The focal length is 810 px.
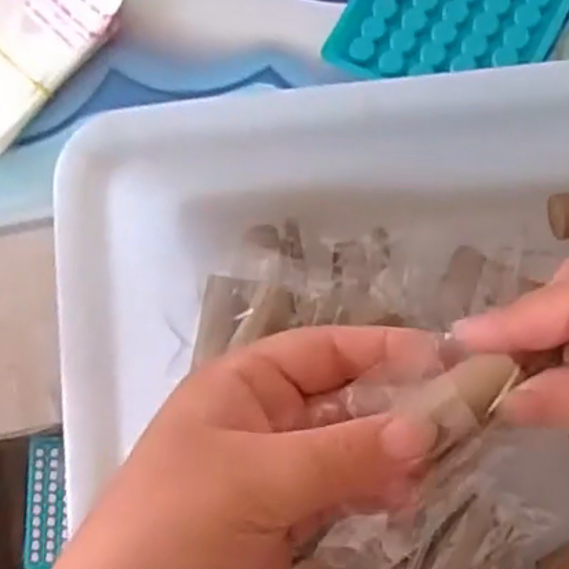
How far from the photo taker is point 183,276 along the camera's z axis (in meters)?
0.387

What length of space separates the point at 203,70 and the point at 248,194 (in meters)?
0.075

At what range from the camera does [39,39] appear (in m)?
0.424

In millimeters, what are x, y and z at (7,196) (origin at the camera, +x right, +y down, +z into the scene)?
(-131, -41, 421)

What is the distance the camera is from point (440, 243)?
0.409 m

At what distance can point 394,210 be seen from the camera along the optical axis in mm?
405

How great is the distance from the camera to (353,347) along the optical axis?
26.4cm

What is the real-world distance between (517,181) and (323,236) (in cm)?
10.0

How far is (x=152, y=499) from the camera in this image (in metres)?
0.236

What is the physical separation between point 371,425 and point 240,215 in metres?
0.184

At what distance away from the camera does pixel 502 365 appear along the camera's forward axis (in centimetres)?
23.3

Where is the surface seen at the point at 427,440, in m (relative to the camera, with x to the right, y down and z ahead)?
(0.043, 0.046, 0.233)

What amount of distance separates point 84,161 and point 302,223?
0.114 m

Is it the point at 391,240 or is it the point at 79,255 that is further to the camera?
the point at 391,240

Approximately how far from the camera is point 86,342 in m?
0.341

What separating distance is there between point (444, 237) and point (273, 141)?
0.327 feet

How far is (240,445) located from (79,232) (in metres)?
0.145

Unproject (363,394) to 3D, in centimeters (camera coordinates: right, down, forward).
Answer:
(2.5, 3.5, 25.3)

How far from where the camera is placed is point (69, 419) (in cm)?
33.5
